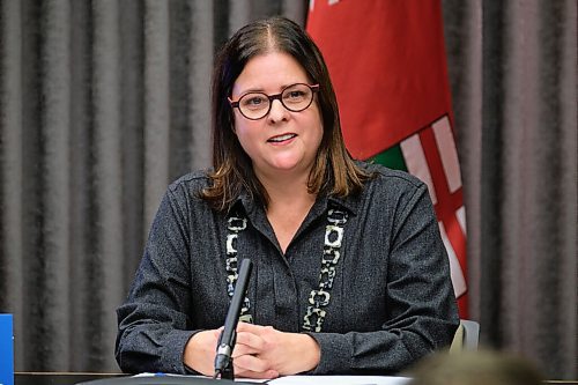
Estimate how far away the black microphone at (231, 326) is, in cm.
424.6
